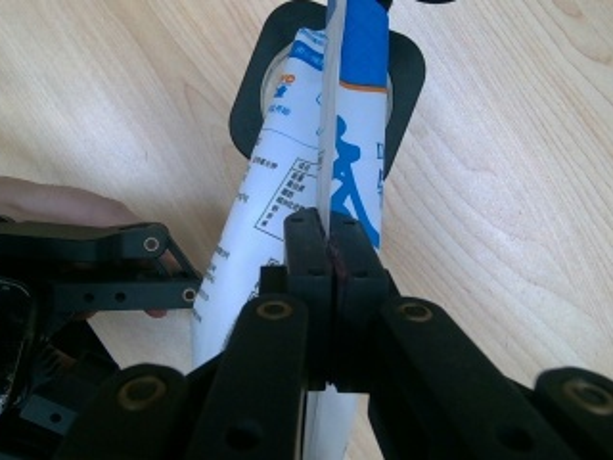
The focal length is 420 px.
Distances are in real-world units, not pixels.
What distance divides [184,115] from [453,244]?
0.19 metres

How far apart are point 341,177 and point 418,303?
0.06 meters

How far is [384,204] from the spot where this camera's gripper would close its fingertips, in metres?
0.16

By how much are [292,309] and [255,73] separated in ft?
0.44

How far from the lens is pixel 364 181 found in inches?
5.30

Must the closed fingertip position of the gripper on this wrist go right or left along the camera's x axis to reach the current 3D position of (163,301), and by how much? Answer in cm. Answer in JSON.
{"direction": "left", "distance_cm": 5.0}

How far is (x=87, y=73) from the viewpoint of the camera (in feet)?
0.84

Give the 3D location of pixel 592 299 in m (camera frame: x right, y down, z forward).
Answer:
(0.179, 0.044, 0.268)

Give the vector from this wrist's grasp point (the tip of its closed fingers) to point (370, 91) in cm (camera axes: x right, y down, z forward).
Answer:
(1.9, -5.4, 3.1)

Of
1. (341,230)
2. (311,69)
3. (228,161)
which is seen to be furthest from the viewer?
(228,161)

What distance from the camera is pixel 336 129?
5.19 inches

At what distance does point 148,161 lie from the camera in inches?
10.24

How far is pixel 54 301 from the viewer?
13.5 centimetres

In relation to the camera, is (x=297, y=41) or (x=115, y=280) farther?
(x=297, y=41)

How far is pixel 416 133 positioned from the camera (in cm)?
26.3

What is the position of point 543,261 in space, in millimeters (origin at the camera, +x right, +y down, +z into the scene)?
(147, 20, 267)

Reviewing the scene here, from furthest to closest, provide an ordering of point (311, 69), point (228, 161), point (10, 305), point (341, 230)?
point (228, 161) → point (311, 69) → point (10, 305) → point (341, 230)

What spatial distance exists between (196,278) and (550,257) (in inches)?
8.91

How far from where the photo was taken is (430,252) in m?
0.27

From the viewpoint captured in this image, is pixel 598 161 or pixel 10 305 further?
pixel 598 161

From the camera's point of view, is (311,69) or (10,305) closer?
(10,305)

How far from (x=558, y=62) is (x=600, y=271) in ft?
0.43

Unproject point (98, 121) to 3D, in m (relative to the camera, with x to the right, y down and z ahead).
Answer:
(-0.133, -0.069, 0.259)

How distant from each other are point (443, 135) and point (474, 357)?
0.728 feet

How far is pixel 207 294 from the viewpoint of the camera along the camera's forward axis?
0.453 ft

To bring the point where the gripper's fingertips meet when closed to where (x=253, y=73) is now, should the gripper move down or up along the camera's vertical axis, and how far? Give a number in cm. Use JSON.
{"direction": "up", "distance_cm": 7.4}

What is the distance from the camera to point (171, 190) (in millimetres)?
261
